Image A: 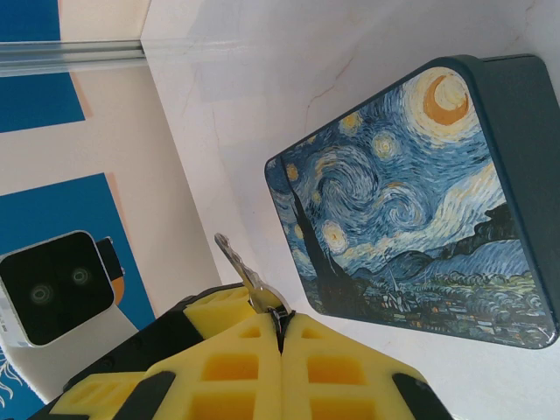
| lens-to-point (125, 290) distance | 0.659 m |
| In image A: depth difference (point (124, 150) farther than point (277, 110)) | 0.328 m |
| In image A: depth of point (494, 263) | 0.144 m |
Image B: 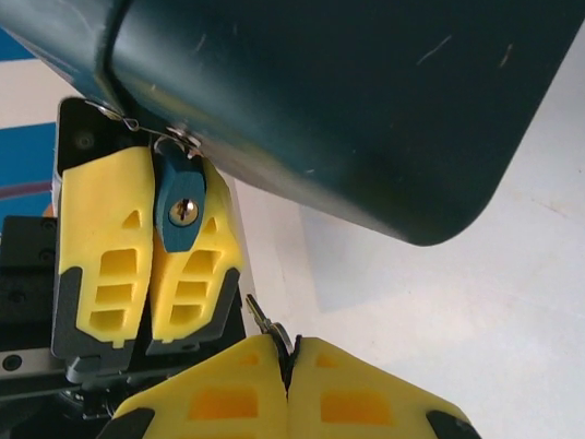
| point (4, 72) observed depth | 0.664 m |
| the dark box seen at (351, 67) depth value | 0.061 m |
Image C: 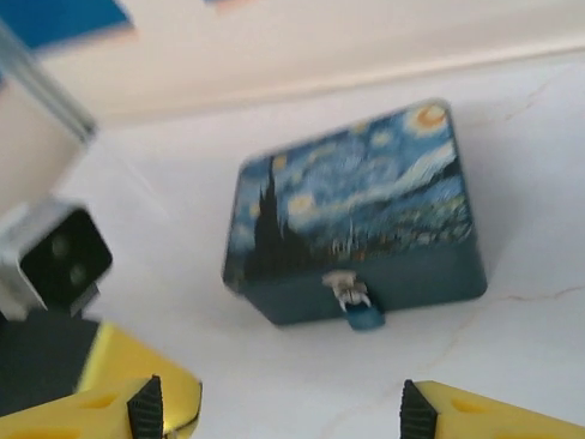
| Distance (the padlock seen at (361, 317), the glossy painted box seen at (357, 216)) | 0.073 m |
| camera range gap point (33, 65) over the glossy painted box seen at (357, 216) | 0.418 m |
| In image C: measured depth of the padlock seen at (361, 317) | 0.333 m |
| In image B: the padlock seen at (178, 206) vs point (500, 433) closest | the padlock seen at (178, 206) |
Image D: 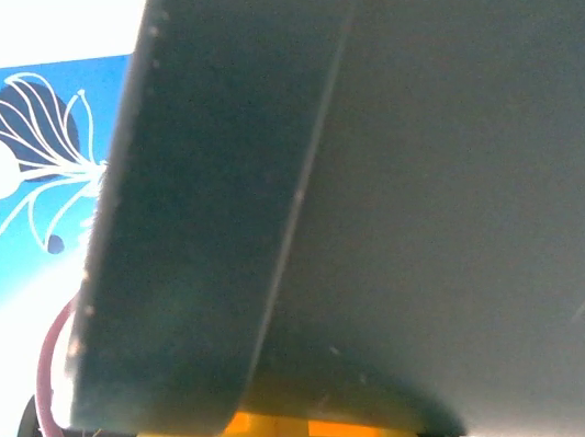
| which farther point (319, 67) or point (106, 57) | point (106, 57) |
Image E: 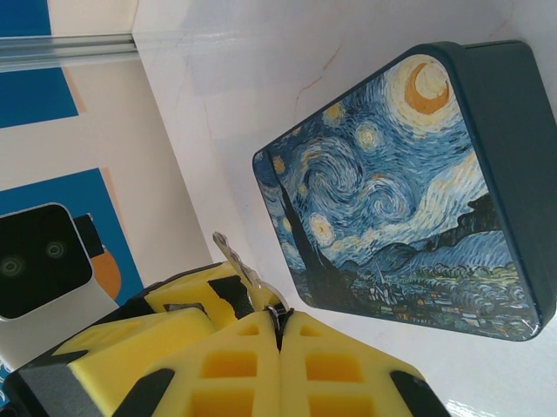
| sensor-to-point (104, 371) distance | 0.094 m |
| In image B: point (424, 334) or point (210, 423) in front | point (210, 423) |
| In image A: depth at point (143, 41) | 0.643 m |
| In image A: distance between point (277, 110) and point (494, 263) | 0.270 m |
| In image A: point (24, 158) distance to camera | 0.606 m |
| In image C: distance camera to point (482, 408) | 0.078 m |
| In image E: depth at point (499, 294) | 0.139 m |
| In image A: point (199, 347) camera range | 0.072 m |
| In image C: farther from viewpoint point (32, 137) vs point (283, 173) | point (32, 137) |
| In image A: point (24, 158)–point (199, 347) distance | 0.699 m |
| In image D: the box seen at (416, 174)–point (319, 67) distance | 0.018 m |
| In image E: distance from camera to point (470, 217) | 0.138 m |
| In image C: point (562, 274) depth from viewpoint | 0.310 m |
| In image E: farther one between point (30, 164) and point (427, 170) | point (30, 164) |
